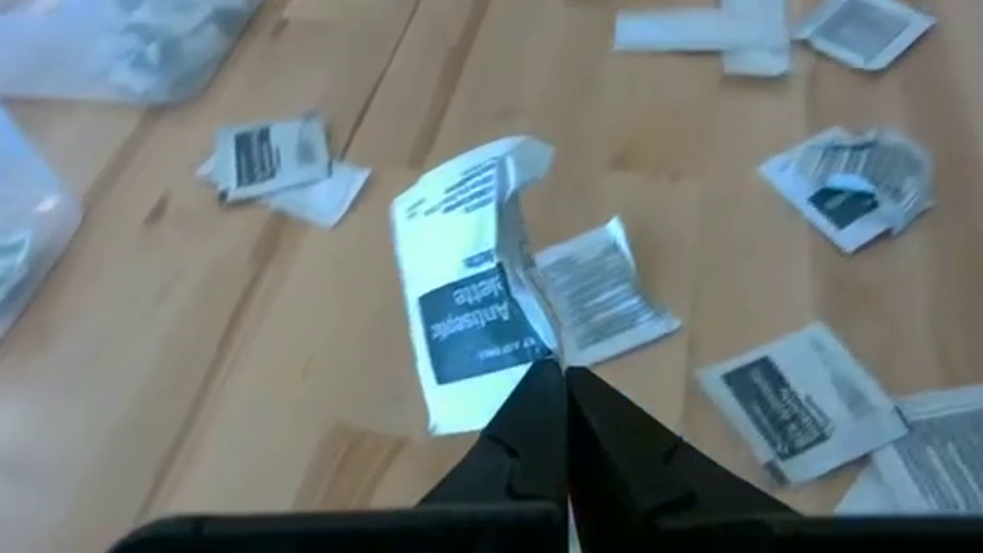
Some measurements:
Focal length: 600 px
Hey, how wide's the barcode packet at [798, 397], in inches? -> 2.0 inches
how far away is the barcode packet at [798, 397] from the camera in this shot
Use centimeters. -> 21.1 centimeters
